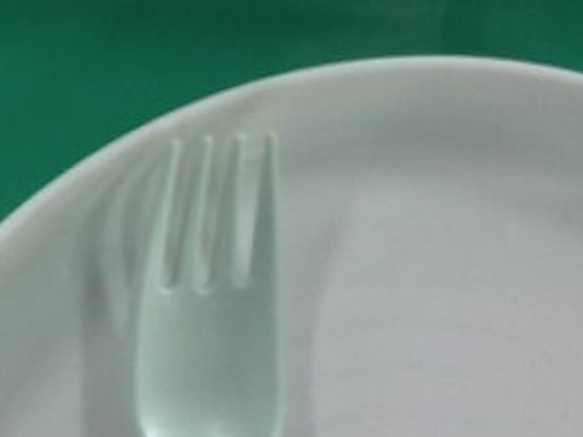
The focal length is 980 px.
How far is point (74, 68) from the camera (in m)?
0.157
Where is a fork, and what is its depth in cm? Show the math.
Pixel: (206, 318)
Edges: (135, 367), (279, 367)
Size in the image = 279 − 135 = 144 px
Real size ≈ 2.2 cm
Depth = focal length × real size ÷ size in the image = 980 × 2.2 ÷ 144 = 15.0 cm
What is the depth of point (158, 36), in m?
0.158
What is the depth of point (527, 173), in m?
0.152
